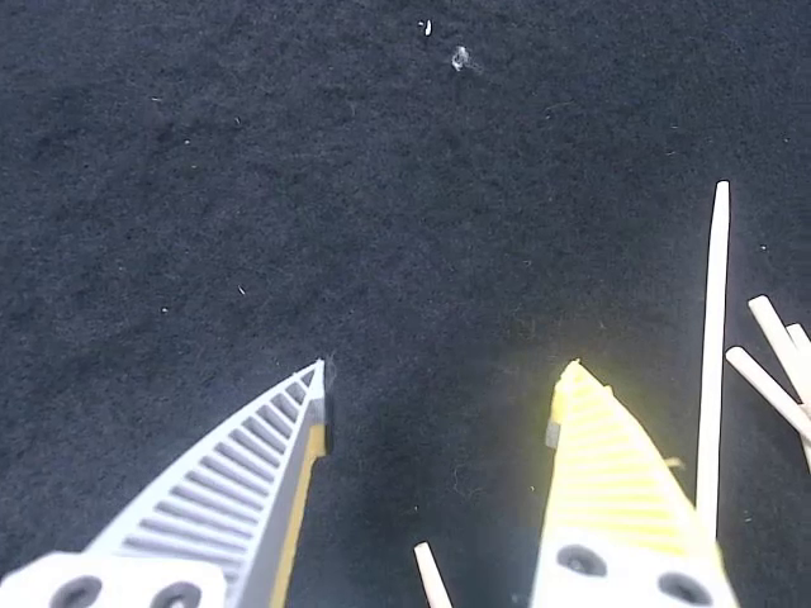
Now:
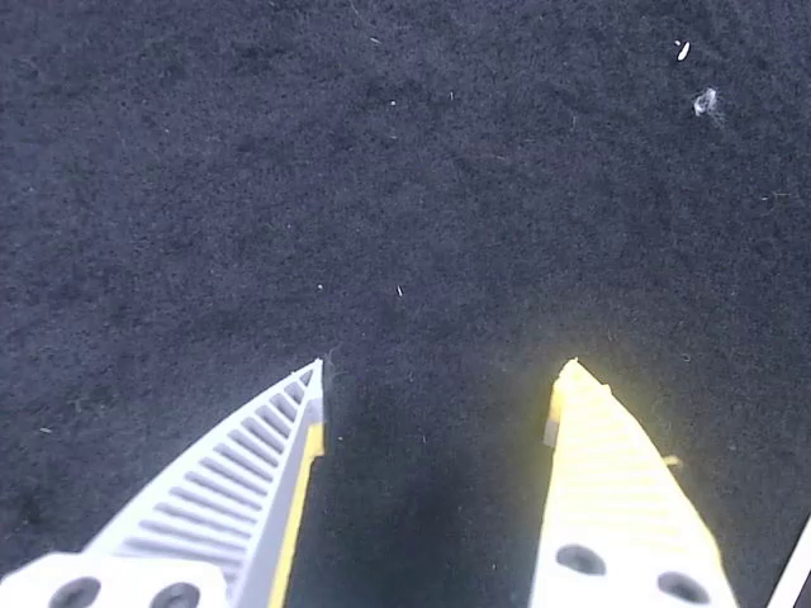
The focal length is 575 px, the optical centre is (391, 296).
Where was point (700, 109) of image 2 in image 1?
[458, 65]
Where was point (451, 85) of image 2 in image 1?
[235, 113]
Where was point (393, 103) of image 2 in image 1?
[187, 141]
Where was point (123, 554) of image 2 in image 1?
on the gripper
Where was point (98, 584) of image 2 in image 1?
on the gripper
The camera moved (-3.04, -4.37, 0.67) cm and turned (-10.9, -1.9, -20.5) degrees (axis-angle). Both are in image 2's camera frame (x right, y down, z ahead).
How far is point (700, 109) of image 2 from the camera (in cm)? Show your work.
Match in image 1: (458, 65)
Lens distortion: small
Without the rotation = (458, 65) rotated by (10.9, 1.9, 20.5) degrees = (590, -26)
Parallax in y = -26 - 109 = -135 px
Pixels from centre = -26 - 296 = -322 px
Depth = (focal length * move down - pixels from centre * move ahead) / parallax = (575 * (-4.37) - (-322) * 0.67) / (-135) = (-2512.75 - (-215.74)) / (-135) = -2297.01 / (-135) = 17.0 cm
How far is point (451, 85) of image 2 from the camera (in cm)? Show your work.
Match in image 1: (235, 113)
Lens distortion: small
Without the rotation = (235, 113) rotated by (10.9, 1.9, 20.5) degrees = (342, -58)
Parallax in y = -58 - 85 = -143 px
Pixels from centre = -58 - 296 = -354 px
Depth = (focal length * move down - pixels from centre * move ahead) / parallax = (575 * (-4.37) - (-354) * 0.67) / (-143) = (-2512.75 - (-237.18)) / (-143) = -2275.57 / (-143) = 15.9 cm
